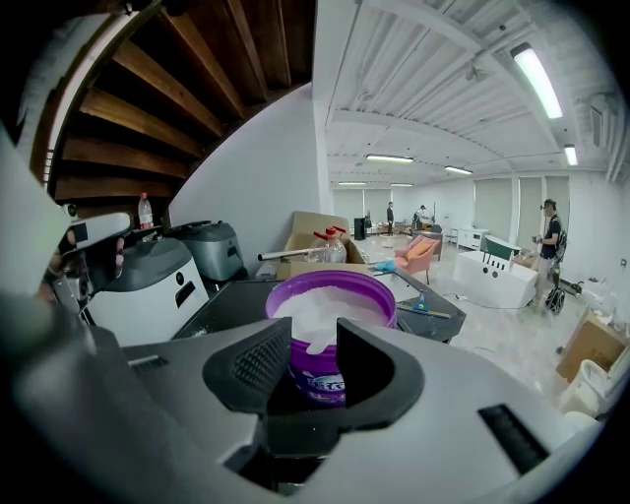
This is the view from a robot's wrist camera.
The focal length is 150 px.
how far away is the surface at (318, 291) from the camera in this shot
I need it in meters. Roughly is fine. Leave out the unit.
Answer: 0.2
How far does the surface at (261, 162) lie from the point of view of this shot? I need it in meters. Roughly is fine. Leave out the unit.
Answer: 1.3
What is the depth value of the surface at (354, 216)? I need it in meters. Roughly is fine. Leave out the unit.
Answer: 5.7
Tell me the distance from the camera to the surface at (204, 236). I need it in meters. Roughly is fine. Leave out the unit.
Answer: 0.9
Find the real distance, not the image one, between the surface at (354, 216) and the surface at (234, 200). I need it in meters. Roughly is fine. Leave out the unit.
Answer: 5.0
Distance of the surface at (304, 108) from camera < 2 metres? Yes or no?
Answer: yes
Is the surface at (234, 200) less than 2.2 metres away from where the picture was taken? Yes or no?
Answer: yes
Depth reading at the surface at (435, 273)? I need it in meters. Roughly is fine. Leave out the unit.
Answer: 2.9
